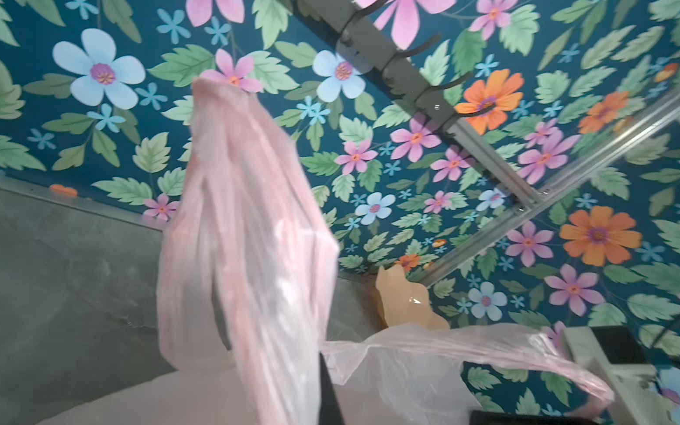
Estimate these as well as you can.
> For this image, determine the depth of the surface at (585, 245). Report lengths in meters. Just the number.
0.685
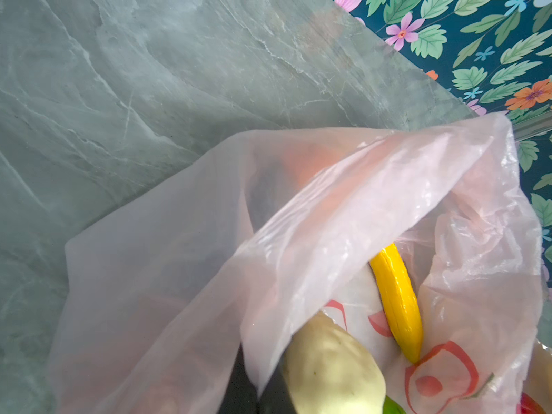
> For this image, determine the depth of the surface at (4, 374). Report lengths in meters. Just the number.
0.100
